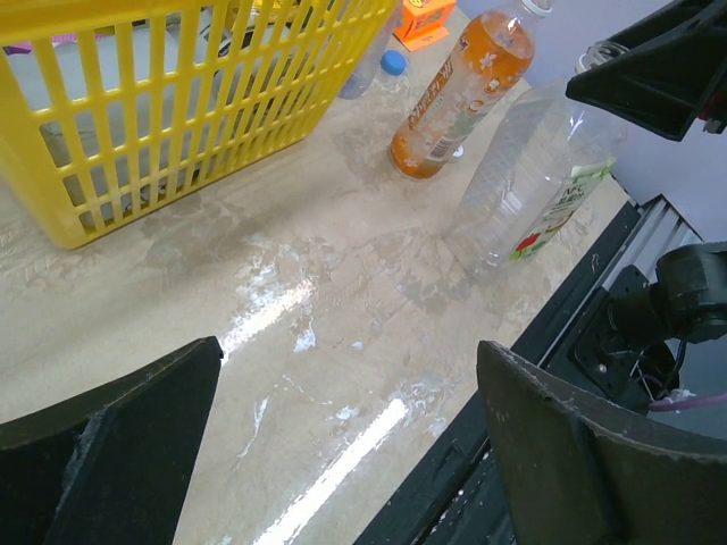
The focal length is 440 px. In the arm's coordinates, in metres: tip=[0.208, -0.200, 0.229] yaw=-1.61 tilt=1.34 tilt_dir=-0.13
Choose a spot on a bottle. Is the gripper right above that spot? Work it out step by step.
Bottle: at (491, 57)
Spot straight below the gripper: (250, 434)
Offset right in the picture ≈ 0.133 m
Offset up in the picture ≈ 0.276 m
Picture right, in the arm's axes = (cos(yaw), sin(yaw)) = (cos(-1.61), sin(-1.61)) = (-0.039, -0.999)
Picture up, in the arm's axes = (-sin(yaw), cos(yaw)) = (0.999, -0.039)
Move = offset right × picture right + offset up × picture up = 0.133 × (-0.039, -0.999) + 0.276 × (0.999, -0.039) = (0.271, -0.144) m
Goal = tip + move = (0.208, -0.200) + (0.271, -0.144) = (0.479, -0.344) m
Length of the move = √(0.271² + (-0.144)²) = 0.307 m
Lined up (within 0.02 m)? 0.307 ≥ 0.02, so no
